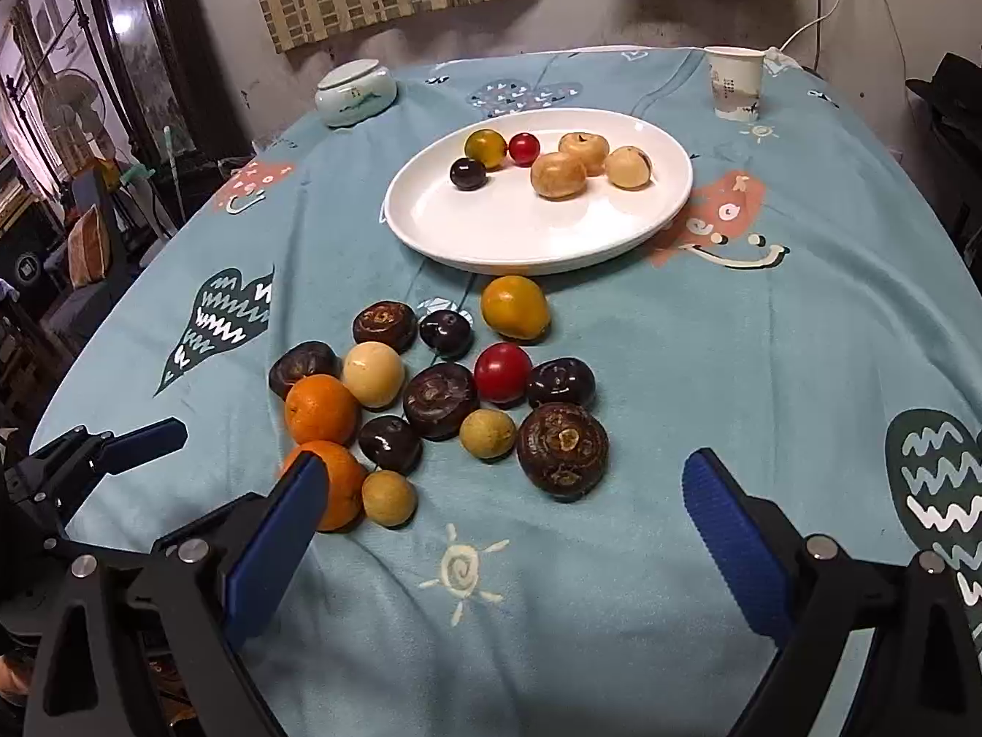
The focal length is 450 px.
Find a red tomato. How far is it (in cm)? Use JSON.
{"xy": [504, 364], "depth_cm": 23.3}
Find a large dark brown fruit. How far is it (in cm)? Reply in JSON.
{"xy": [561, 437], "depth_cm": 19.6}
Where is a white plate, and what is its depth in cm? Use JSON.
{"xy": [492, 229], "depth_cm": 34.7}
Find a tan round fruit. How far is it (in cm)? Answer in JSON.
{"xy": [387, 493], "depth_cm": 19.8}
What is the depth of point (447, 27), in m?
1.078
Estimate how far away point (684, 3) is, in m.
0.863
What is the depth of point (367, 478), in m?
0.206
